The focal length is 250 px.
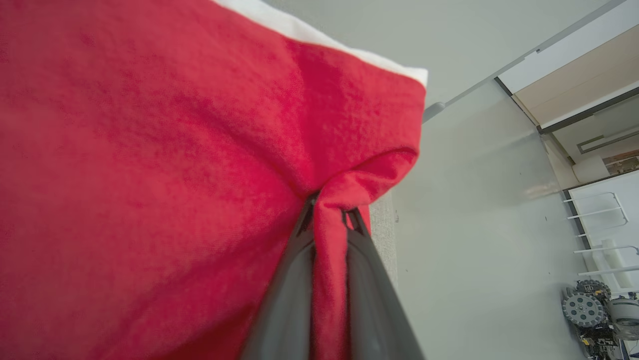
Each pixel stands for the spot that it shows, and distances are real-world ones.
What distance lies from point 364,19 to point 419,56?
0.183m

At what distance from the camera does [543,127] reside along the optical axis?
3241mm

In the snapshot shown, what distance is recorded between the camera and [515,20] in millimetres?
545

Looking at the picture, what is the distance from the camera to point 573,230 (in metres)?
2.596

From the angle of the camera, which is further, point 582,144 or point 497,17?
point 582,144

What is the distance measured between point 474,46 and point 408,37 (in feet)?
0.566

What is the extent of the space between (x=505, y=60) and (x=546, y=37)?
0.093 m

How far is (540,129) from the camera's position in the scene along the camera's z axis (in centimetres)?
327.2

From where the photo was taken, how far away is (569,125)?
314.8 centimetres

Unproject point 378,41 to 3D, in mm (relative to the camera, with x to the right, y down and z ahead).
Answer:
(151, -344, 615)

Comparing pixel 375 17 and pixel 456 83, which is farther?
pixel 456 83

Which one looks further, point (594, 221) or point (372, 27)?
point (594, 221)

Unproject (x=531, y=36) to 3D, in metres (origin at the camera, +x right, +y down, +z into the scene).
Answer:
(0.518, -0.345, 0.572)

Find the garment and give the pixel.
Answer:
(150, 150)

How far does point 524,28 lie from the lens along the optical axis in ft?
1.827

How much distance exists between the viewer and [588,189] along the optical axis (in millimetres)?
2682

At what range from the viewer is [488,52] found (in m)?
0.618

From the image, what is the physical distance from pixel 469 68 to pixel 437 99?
4.82 inches
